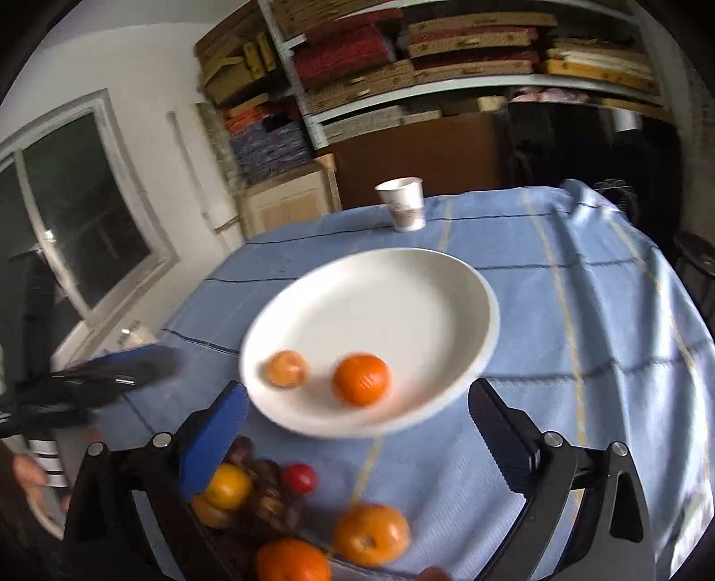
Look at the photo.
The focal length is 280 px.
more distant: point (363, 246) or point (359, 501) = point (363, 246)
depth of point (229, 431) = 89 millimeters
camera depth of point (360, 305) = 329 millimeters
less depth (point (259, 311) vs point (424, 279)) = point (424, 279)
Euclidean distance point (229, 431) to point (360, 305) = 250 millimeters
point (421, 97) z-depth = 1009 millimeters
